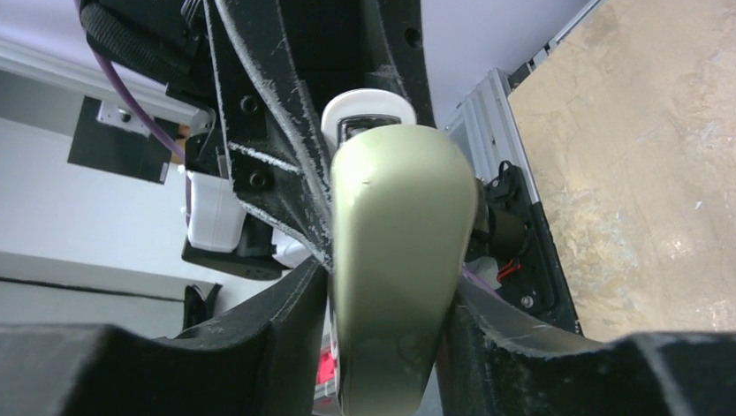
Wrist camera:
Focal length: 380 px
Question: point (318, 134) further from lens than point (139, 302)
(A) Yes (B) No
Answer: B

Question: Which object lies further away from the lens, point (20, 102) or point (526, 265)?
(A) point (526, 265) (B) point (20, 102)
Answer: B

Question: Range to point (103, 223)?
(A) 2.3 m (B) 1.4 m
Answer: A

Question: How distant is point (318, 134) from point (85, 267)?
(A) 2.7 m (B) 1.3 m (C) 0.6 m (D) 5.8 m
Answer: A

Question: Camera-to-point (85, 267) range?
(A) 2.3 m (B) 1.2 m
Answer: A

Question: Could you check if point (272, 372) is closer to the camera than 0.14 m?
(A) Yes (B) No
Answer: A

